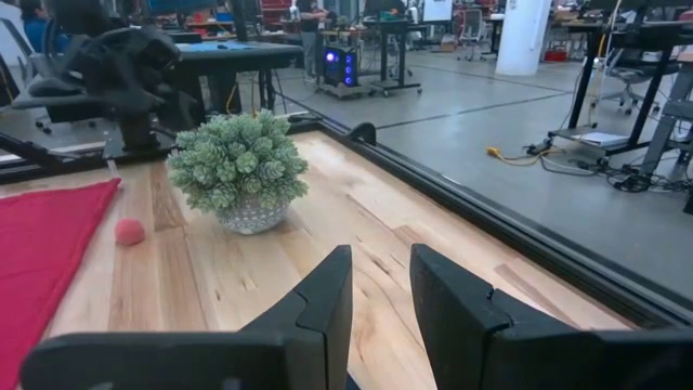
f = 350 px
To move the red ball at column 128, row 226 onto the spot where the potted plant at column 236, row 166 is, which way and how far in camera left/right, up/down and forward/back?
right: 14.8cm, up: 6.7cm, back: 5.8cm

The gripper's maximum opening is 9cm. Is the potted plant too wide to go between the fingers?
yes

